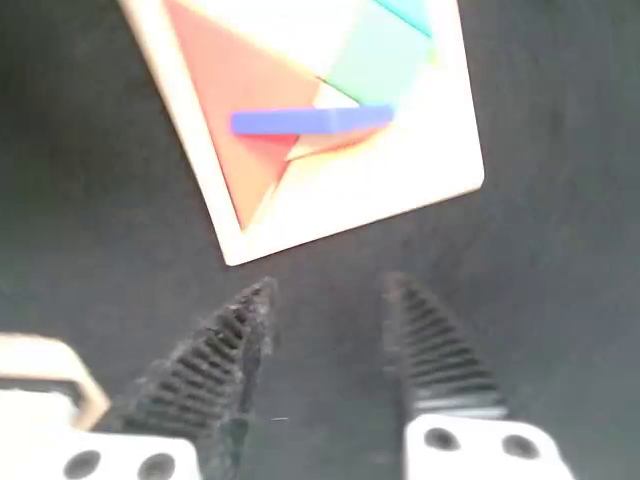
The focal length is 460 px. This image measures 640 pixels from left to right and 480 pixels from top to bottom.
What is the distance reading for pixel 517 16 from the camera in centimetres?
19.9

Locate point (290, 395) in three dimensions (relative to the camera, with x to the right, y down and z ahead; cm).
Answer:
(-1.4, 7.6, 22.6)

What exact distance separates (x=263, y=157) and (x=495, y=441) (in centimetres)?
14.0

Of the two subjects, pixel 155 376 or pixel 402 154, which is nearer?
pixel 155 376

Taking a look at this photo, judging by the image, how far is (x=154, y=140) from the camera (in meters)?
0.179

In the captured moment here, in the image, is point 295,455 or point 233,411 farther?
point 295,455

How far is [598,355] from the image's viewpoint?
0.868 feet

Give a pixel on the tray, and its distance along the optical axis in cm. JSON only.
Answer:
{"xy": [213, 189], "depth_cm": 18.8}

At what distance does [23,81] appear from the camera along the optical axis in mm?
163

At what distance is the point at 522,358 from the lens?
25.3 cm

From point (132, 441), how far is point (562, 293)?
0.234 meters

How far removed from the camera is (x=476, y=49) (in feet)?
0.654

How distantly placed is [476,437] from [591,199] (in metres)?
0.200

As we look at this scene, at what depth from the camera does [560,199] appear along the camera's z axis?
9.05 inches

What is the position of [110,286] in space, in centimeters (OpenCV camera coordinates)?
(-8.8, 2.0, 19.1)

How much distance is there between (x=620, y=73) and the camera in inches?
8.59

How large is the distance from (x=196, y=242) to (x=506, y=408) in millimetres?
142

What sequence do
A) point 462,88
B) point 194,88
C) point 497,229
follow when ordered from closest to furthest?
point 194,88 → point 462,88 → point 497,229
